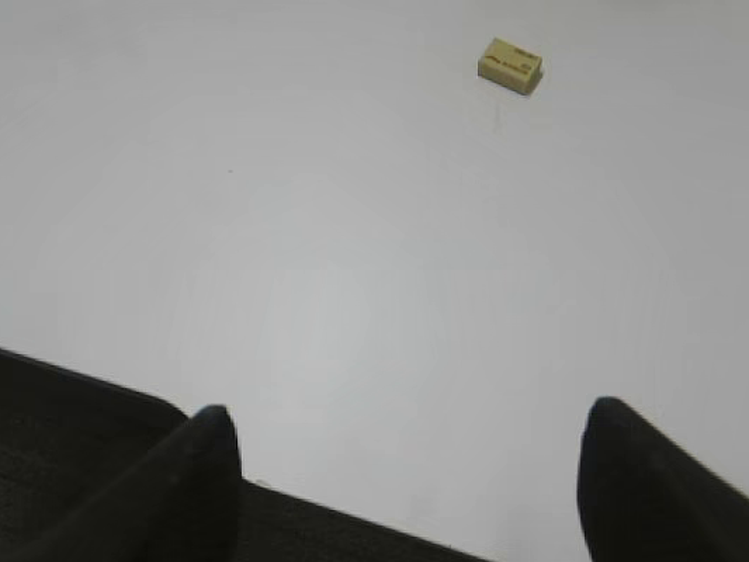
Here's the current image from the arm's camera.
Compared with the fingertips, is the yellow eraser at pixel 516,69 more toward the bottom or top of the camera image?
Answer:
top
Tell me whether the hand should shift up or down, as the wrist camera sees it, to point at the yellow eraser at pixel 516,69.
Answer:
up
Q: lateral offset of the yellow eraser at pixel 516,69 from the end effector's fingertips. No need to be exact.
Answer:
right 64 millimetres
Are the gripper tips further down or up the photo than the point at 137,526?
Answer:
up
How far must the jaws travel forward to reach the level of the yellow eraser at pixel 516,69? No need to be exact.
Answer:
313 millimetres
